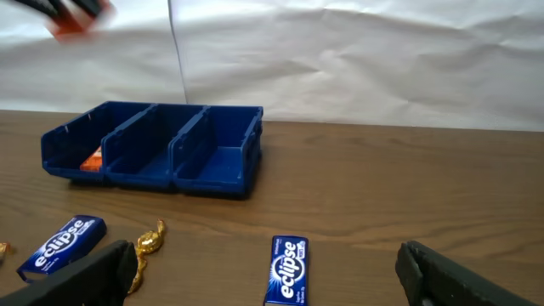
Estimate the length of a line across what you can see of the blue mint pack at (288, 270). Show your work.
Actual span ≈ 3.5 cm
Edges: (269, 270), (307, 271)
Span in pixels = √((307 - 269)² + (271 - 270)²) = 38 px
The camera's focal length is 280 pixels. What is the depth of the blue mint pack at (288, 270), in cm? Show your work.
Depth = focal length × actual span / span in pixels = 280 × 3.5 / 38 = 25.8 cm
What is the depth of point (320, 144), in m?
0.532
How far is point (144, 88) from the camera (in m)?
0.633
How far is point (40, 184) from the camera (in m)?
0.430
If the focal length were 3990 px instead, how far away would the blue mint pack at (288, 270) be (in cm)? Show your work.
Depth = focal length × actual span / span in pixels = 3990 × 3.5 / 38 = 367.5 cm
